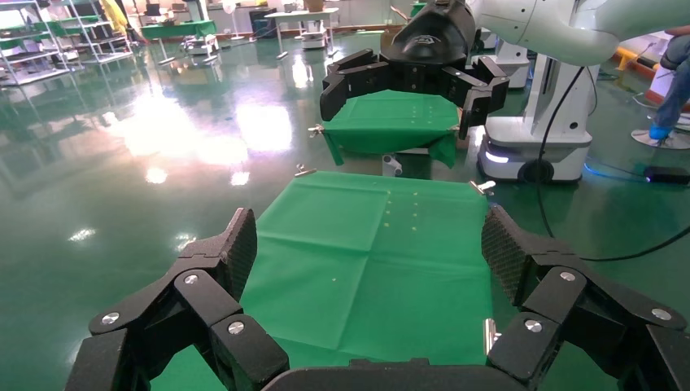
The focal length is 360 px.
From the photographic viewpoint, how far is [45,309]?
1493 mm

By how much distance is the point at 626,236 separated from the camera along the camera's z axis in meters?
1.659

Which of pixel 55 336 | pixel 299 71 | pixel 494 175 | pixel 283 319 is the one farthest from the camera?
pixel 299 71

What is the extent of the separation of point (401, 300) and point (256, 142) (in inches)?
93.50

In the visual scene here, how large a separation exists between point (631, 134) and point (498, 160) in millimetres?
1346

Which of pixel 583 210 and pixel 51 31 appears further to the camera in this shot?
pixel 51 31

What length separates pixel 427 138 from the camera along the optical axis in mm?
1389

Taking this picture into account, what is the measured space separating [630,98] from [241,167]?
3.554 m

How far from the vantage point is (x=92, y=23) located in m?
5.465

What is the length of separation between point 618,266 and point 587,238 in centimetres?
19.0

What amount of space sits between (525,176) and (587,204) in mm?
342

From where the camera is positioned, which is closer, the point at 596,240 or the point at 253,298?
the point at 253,298

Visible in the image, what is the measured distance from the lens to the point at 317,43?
5811 mm

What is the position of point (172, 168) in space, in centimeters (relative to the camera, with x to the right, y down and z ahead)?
(-123.8, -22.6, 251.2)

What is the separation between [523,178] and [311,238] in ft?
5.364

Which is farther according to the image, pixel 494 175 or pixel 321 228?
pixel 494 175

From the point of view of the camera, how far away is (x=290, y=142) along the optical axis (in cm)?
284.3

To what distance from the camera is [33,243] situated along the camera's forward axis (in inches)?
72.87

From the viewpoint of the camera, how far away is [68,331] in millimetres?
1406

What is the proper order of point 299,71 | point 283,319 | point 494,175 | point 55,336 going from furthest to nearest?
1. point 299,71
2. point 494,175
3. point 55,336
4. point 283,319

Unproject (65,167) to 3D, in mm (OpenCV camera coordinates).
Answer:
(-2037, -236, 2548)

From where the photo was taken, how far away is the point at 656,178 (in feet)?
6.653

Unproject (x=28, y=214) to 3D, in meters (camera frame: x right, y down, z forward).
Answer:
(-1.871, 0.087, 2.070)
